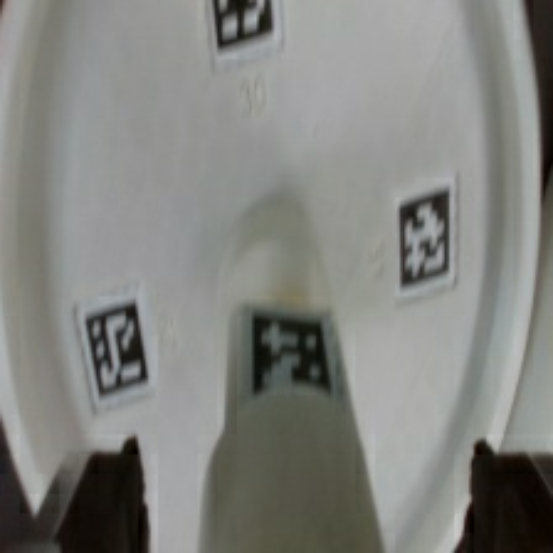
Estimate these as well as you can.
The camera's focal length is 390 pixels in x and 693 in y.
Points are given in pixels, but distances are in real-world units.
- Compute the norm of the vector from pixel (423, 272) to pixel (18, 406).
- Estimated: 6.1 inches.
- From this vantage point, how far off is pixel (423, 272)?
- Pixel (423, 272) sits about 6.3 inches away.
- Along the viewing direction, how far away is pixel (38, 356)?
- Roughly 5.7 inches.
- Depth of pixel (18, 406) from the viewer?
- Estimated at 5.5 inches.
- Determine the distance from pixel (38, 356) to pixel (260, 282).
- The distance is about 3.3 inches.
- What's the z-distance of pixel (260, 282) from the camera?
- I'd say 5.9 inches.
- In this picture, how far from the camera is pixel (20, 243)?
- 5.3 inches.
- What's the depth to pixel (99, 87)?
- About 5.3 inches.
